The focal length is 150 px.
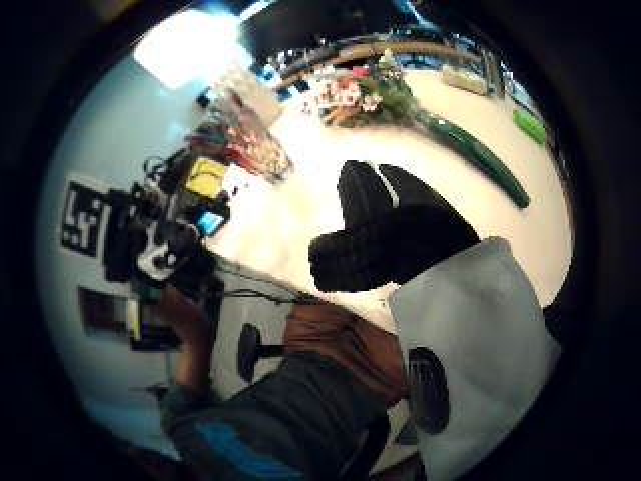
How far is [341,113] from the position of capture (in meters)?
0.27
